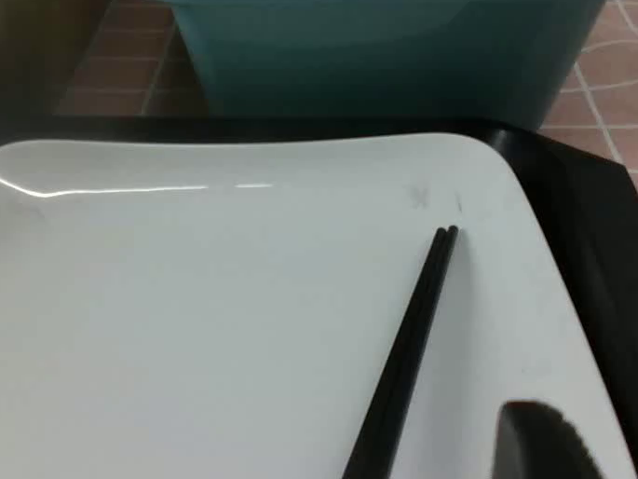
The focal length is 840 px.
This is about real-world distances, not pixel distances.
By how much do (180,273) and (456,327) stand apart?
0.366 feet

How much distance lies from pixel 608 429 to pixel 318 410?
0.093 metres

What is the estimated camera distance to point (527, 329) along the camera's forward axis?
30.5cm

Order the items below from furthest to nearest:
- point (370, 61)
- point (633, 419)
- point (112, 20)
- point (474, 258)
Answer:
point (112, 20), point (370, 61), point (474, 258), point (633, 419)

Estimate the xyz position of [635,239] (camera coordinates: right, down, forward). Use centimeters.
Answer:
(11.5, 0.0, 31.2)

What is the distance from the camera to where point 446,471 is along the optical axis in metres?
0.269

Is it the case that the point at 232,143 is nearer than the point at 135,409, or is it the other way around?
the point at 135,409

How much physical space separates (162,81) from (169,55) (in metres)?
0.030

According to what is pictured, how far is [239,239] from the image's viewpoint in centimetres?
35.4

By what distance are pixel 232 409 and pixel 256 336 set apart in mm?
35

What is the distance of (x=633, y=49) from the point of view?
48.7cm

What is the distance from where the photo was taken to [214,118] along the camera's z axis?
41.6cm

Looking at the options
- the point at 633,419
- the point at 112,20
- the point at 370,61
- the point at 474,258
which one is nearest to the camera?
the point at 633,419

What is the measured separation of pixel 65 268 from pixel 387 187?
5.52 inches

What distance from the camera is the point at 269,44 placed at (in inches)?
15.06

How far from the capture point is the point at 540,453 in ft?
0.305

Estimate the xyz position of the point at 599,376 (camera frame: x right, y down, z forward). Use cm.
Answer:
(8.7, 4.3, 26.5)

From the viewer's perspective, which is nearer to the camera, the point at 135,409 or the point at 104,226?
the point at 135,409

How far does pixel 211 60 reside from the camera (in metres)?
0.393

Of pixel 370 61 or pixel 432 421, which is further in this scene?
pixel 370 61

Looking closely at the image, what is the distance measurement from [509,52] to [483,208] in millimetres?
81

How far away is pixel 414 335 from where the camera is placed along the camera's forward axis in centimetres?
30.4

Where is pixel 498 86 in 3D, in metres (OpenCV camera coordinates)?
(0.084, -0.072, 0.398)
